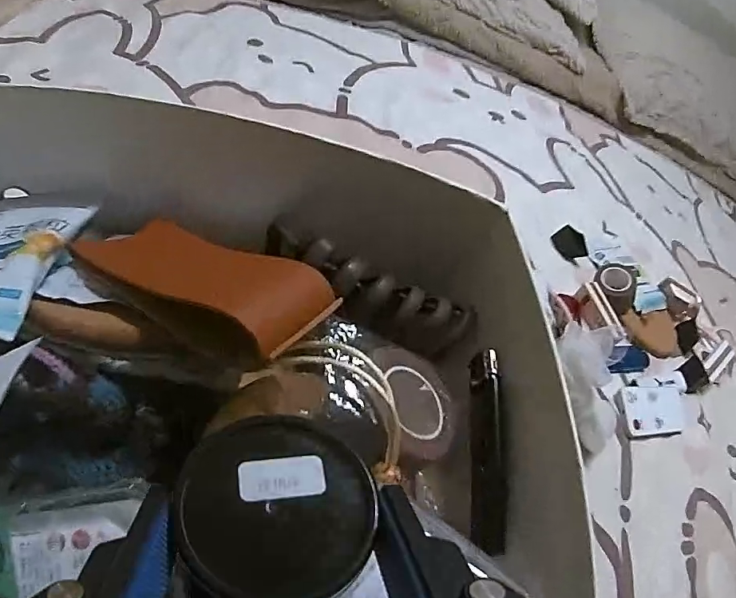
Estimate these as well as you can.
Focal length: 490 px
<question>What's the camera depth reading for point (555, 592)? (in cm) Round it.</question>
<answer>Close to 12 cm.</answer>
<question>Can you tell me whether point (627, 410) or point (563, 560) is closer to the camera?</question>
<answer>Point (563, 560), I think.</answer>
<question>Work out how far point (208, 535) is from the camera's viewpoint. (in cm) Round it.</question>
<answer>Roughly 9 cm.</answer>
